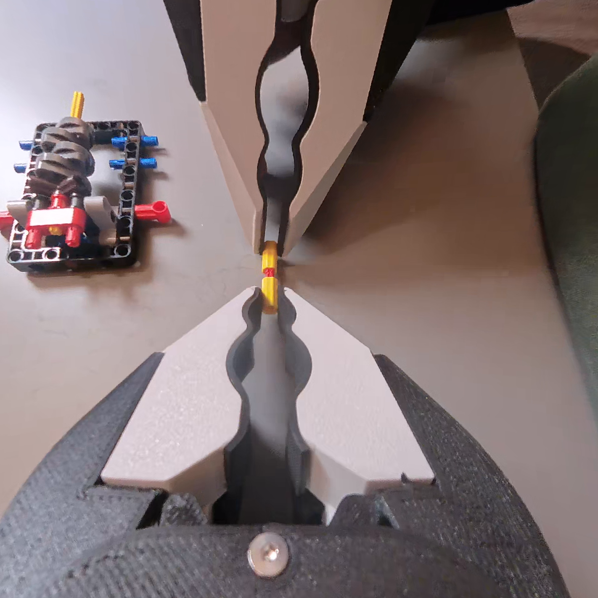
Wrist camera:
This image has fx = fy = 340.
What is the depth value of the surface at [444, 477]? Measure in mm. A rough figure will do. 65 mm.
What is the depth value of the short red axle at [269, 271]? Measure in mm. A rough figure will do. 156 mm.
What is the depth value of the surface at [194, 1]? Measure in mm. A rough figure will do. 114 mm.
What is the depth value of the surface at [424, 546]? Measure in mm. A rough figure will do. 50 mm.
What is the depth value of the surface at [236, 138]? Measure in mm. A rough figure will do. 132 mm.
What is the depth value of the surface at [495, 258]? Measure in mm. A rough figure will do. 187 mm.
